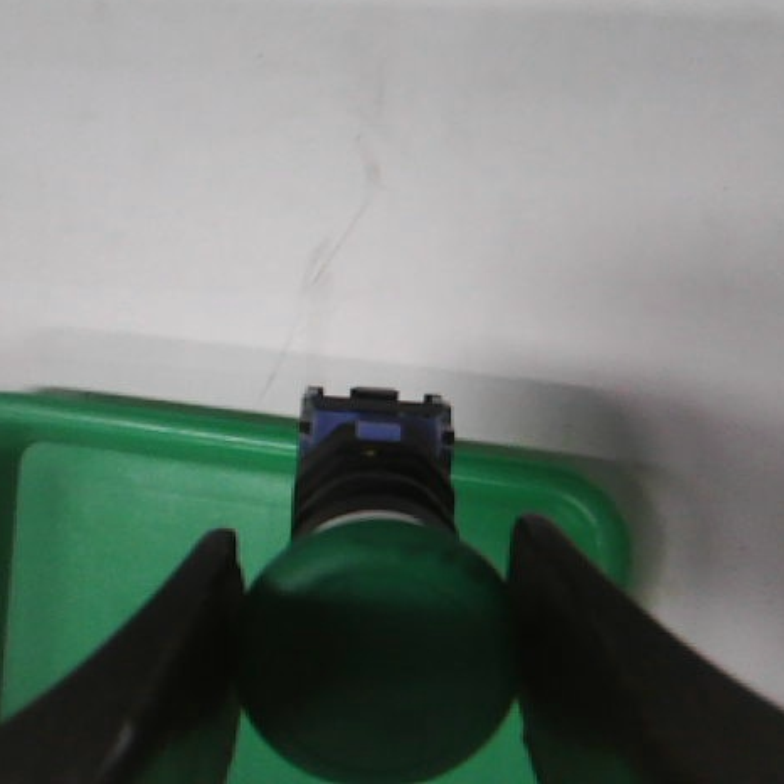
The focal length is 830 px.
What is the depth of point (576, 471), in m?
0.292
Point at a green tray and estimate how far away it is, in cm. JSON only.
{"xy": [79, 497], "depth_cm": 32.6}
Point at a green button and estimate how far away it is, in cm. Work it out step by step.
Position in the image: (379, 662)
Edges: (241, 651), (512, 651)
Size in the image = 512 - 241 = 271 px
Physical size ~ 3.4 cm
Depth = focal length * physical size / size in the image = 830 * 3.4 / 271 = 10.4 cm
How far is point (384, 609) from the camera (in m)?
0.104
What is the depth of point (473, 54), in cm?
29.7
